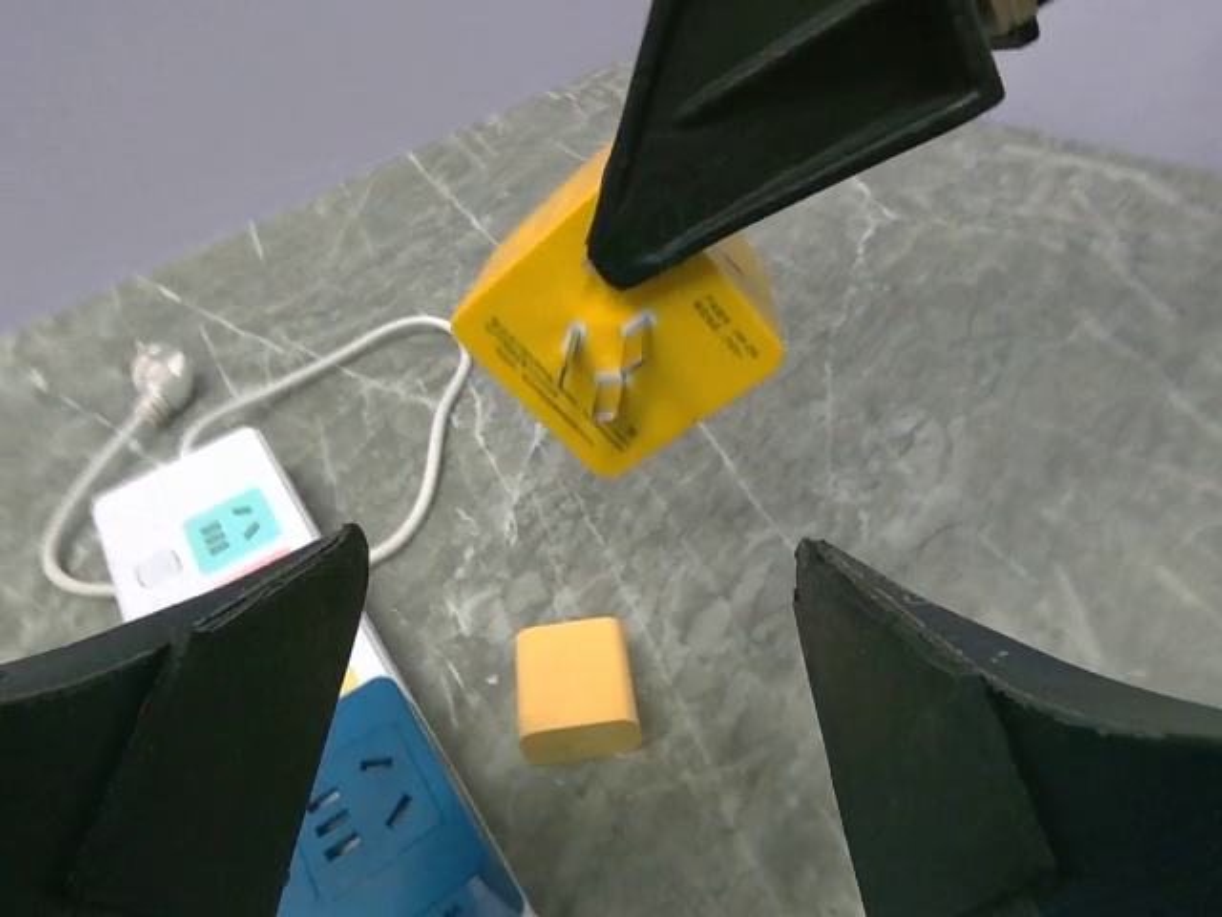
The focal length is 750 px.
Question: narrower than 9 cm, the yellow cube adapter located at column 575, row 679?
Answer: Yep

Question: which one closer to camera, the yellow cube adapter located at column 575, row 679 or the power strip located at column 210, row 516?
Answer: The yellow cube adapter sits closer.

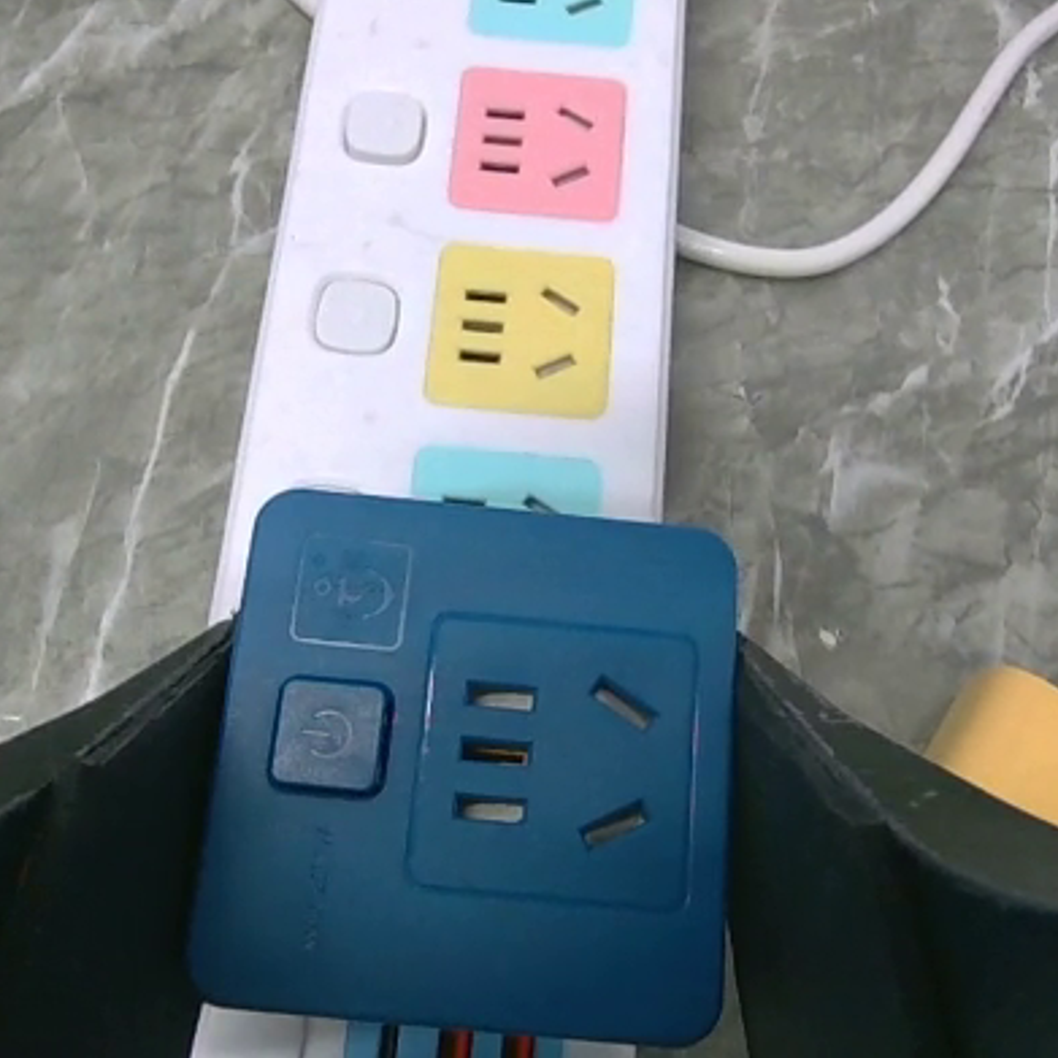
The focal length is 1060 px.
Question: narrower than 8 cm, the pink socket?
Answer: Yep

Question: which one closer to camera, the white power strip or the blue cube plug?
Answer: The blue cube plug sits closer.

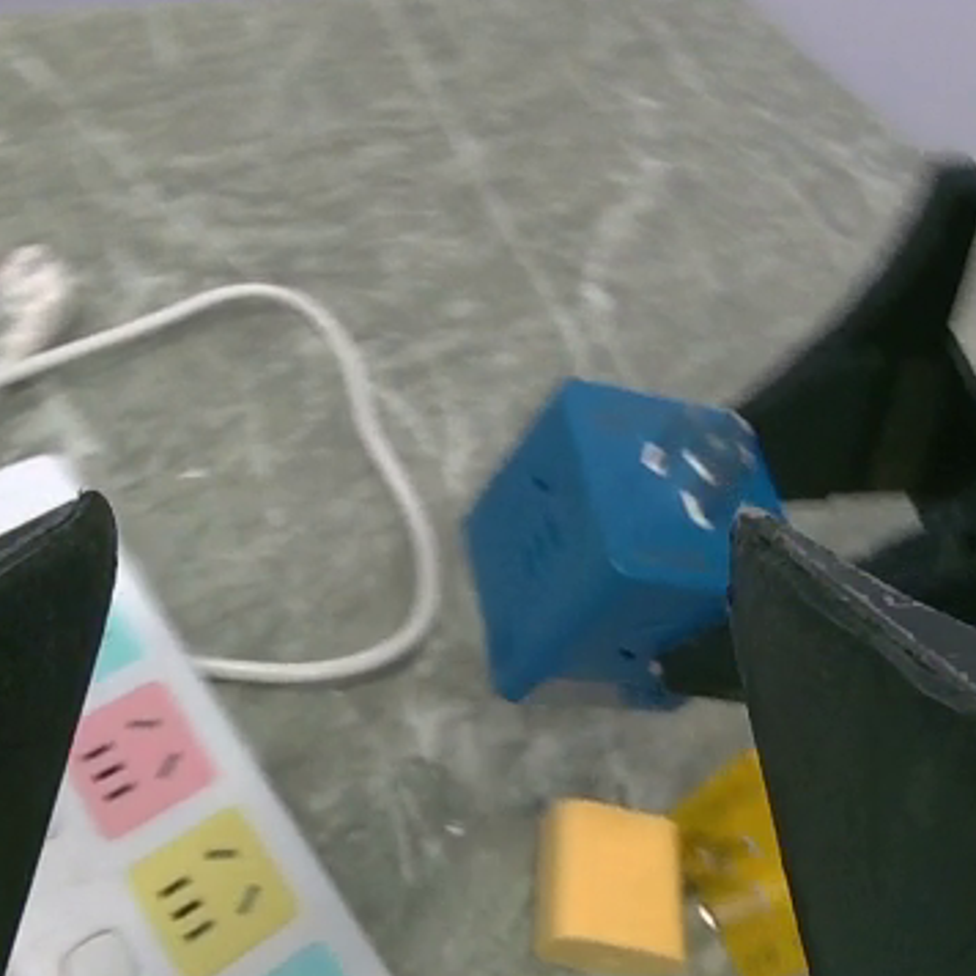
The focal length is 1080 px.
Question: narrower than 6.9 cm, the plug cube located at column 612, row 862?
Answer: Yep

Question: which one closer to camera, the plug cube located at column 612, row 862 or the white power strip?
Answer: The white power strip sits closer.

